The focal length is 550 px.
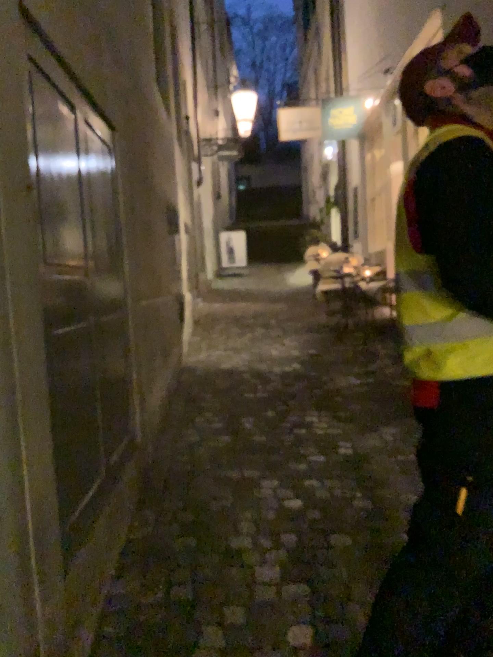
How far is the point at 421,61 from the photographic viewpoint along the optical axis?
4.53 ft

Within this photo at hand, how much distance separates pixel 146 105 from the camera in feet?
12.5

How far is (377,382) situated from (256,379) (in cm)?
97

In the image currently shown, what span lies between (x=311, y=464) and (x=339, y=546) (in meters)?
0.79

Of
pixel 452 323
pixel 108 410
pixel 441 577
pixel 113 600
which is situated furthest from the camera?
pixel 108 410

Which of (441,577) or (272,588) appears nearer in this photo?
(441,577)

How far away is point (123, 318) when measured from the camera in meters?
2.66

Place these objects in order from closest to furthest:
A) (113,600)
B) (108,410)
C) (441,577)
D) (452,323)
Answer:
(452,323) < (441,577) < (113,600) < (108,410)

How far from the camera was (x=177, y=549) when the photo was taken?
2.18 metres

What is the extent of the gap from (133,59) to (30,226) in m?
2.51

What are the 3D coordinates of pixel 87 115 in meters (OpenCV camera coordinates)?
(-0.64, -0.83, 2.24)

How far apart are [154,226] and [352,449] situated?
196 centimetres

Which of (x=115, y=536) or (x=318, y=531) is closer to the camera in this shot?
(x=115, y=536)

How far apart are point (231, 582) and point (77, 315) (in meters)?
1.10

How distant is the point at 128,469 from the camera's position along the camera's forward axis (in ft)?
8.62

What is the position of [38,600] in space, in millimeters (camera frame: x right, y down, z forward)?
(-502, 678, 1341)

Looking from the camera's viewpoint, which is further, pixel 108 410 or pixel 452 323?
pixel 108 410

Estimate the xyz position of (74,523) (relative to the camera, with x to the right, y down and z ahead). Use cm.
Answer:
(-58, 69, 188)

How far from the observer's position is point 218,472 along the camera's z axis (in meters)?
2.89

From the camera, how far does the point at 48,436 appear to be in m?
1.45

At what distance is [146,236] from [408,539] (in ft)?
8.68

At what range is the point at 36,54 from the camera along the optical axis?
160 cm

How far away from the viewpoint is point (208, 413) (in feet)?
12.4
